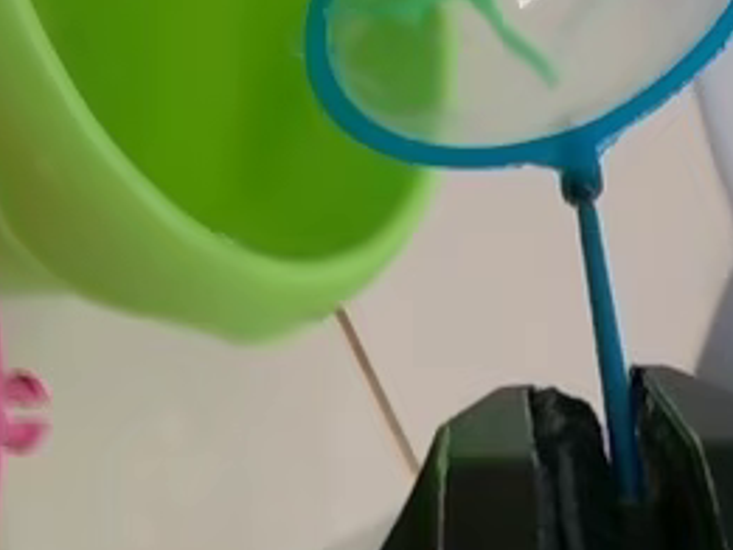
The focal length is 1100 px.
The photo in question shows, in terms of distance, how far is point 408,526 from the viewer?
0.241 ft

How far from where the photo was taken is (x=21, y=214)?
0.167 metres

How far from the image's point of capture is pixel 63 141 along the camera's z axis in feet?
0.521

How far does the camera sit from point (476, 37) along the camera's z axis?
0.172 meters

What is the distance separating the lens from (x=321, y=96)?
0.572 ft

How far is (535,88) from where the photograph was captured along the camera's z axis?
16.5cm

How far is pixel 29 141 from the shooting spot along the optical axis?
159 millimetres

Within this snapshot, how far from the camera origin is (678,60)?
0.160 meters

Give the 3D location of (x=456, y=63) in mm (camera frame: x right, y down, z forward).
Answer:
(14, -33, 172)

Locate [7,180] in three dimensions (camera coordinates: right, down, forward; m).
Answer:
(-0.050, -0.013, 0.163)

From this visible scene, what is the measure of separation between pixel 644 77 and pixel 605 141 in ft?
0.037

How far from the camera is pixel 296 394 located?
1.066 feet

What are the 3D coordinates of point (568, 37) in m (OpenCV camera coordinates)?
(0.031, -0.036, 0.167)
